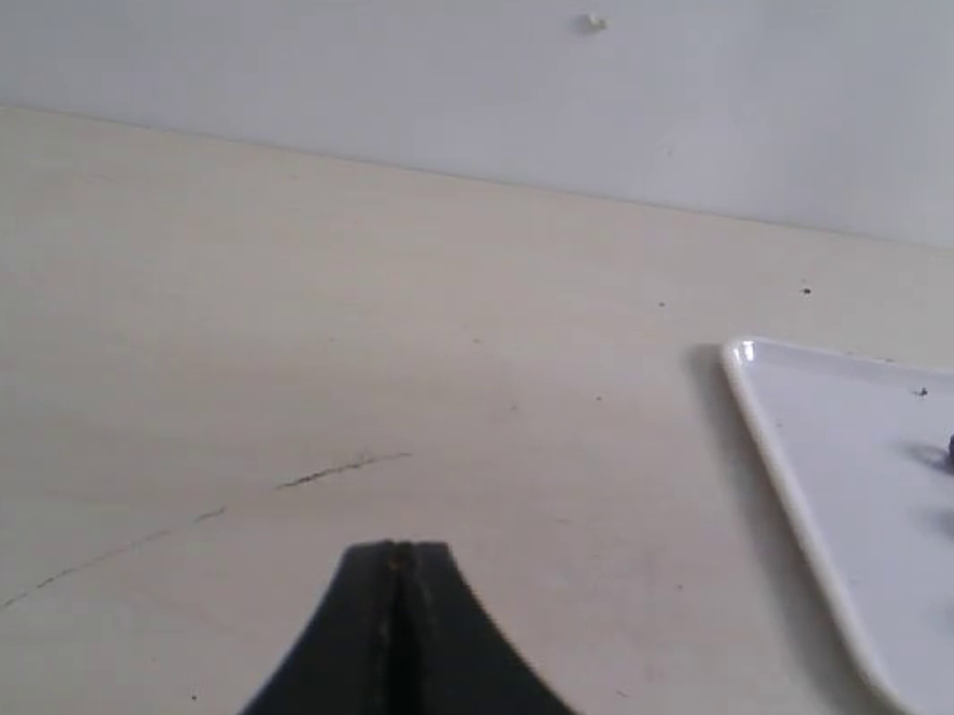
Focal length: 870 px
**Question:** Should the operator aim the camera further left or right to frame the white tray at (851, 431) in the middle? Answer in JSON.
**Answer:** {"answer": "right"}

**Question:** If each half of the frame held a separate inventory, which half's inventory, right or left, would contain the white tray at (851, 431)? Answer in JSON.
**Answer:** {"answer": "right"}

